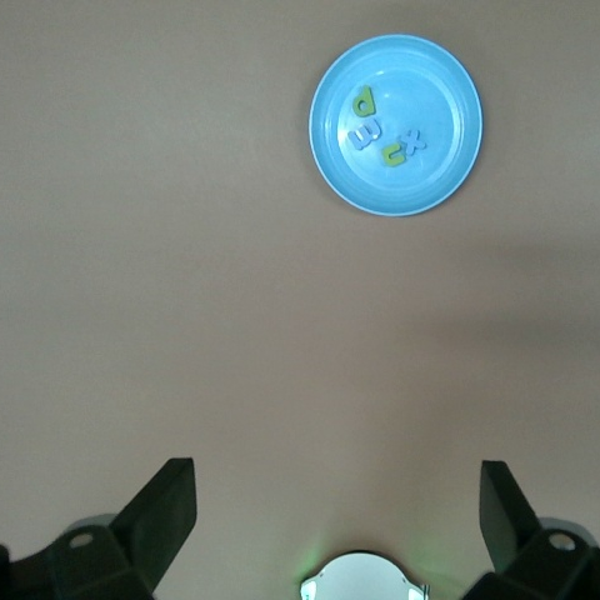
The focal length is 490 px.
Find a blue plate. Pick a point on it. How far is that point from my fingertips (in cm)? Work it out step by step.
Where the fingertips would meet: pixel (337, 488), depth ≈ 16.4 cm
Blue plate: pixel (395, 124), depth ≈ 57.6 cm
Forward = object depth − fingertip depth = 57.6 − 16.4 = 41.2 cm
Right of the fingertips ≈ 4.3 cm
Down from the fingertips ≈ -27.8 cm
Straight-line distance = √(forward² + right² + down²) = √(41.2² + 4.3² + (-27.8)²) = 49.9 cm
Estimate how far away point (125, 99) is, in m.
0.585
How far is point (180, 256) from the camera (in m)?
0.630
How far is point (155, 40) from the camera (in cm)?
56.7
